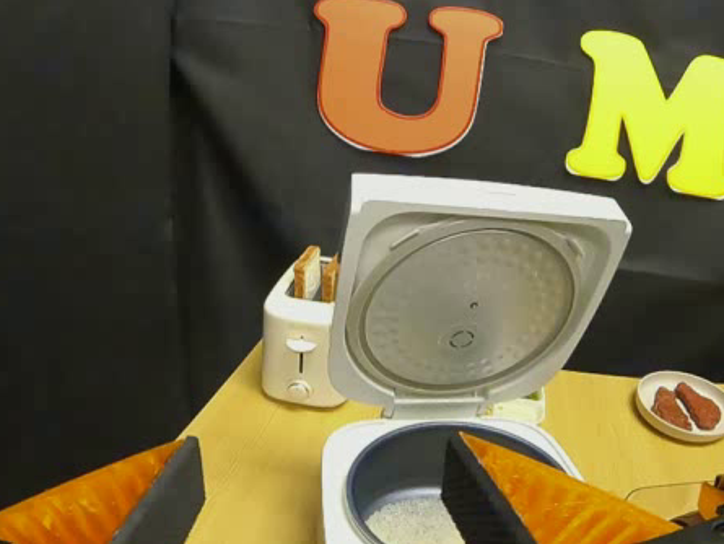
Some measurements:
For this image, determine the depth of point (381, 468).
41.1 centimeters
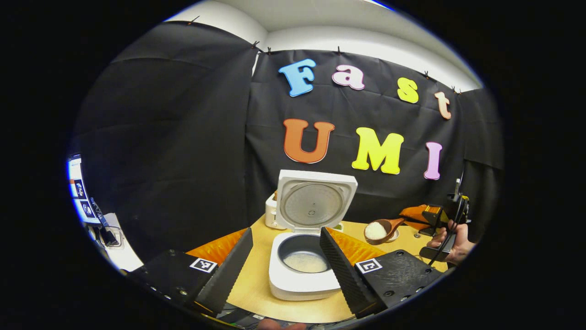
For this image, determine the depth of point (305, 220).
42.9 centimeters
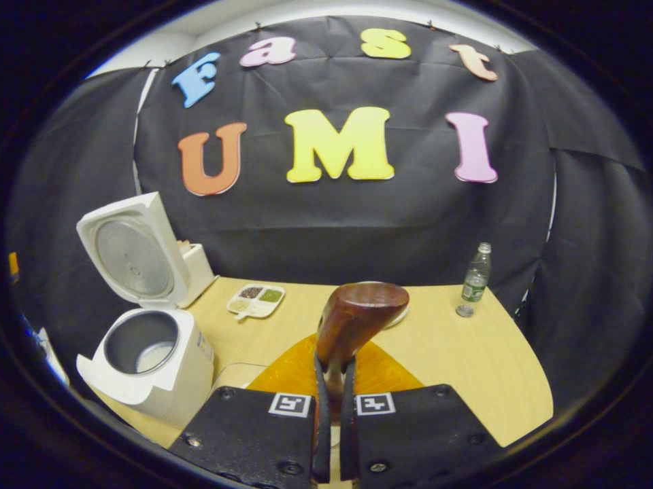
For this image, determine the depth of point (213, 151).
68.9 centimeters
